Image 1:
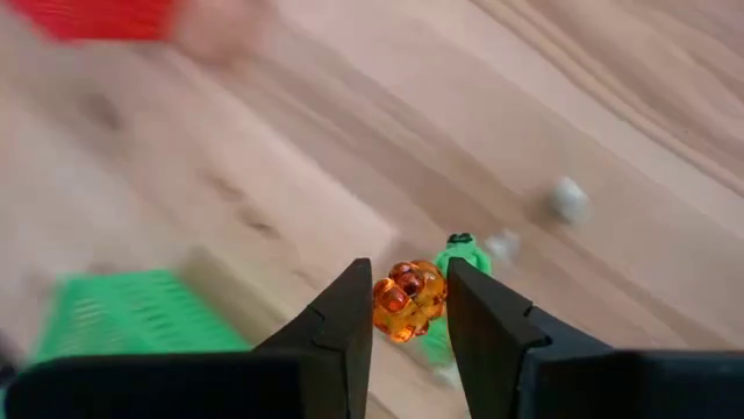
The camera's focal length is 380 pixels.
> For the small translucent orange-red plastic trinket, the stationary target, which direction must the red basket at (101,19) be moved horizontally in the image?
right
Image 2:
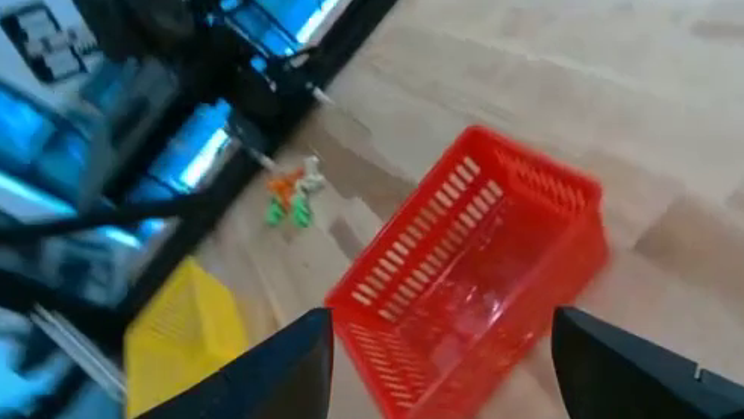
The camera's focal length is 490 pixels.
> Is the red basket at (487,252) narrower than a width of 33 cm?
yep
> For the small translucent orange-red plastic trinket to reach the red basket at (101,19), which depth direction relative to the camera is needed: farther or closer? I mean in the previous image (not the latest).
farther
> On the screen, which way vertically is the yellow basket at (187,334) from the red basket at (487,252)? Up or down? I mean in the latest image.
down
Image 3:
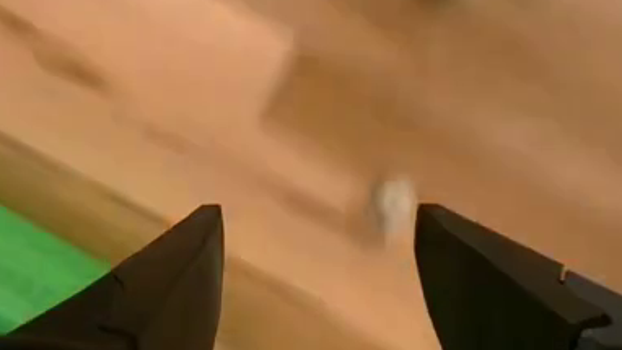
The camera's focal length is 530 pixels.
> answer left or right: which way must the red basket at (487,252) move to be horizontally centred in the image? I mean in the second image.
left
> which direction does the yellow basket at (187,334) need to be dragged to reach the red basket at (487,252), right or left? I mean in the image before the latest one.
right
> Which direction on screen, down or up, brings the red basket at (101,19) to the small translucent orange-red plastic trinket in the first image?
down
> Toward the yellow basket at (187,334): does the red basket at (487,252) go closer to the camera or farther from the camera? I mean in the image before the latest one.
farther
